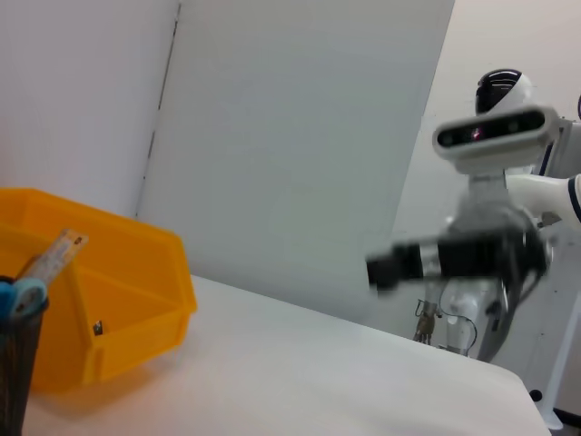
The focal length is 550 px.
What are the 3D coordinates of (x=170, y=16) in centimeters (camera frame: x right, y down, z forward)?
(-16.9, -30.2, 82.6)

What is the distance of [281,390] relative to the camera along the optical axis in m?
0.535

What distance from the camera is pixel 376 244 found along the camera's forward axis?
33.10 inches

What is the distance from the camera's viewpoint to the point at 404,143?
2.682 ft

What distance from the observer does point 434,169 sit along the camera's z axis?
256.5 cm

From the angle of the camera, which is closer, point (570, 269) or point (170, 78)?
point (170, 78)

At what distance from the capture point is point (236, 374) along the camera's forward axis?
54.4 cm

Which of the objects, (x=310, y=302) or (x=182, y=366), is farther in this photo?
(x=310, y=302)

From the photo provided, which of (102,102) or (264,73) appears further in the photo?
(264,73)

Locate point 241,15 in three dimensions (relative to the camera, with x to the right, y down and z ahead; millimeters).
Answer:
(-64, -308, 836)

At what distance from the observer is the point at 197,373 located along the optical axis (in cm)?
52.6

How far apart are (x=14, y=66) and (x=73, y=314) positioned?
0.281 metres

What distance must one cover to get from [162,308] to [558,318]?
1.806 m

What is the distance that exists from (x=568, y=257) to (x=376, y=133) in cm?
140.4

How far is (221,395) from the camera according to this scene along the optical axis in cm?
49.5

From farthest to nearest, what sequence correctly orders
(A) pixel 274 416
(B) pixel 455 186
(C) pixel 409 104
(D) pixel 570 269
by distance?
(B) pixel 455 186
(D) pixel 570 269
(C) pixel 409 104
(A) pixel 274 416

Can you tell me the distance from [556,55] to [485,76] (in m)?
0.818

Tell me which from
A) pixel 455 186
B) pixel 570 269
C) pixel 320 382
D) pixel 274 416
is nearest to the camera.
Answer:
pixel 274 416

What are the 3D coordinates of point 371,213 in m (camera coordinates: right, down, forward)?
(0.132, -0.010, 0.836)

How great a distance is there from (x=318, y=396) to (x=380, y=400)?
0.236 ft

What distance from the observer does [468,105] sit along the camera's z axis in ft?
8.542

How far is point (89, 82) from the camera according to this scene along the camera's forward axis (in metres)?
0.666

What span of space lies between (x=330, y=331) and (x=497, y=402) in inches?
8.66
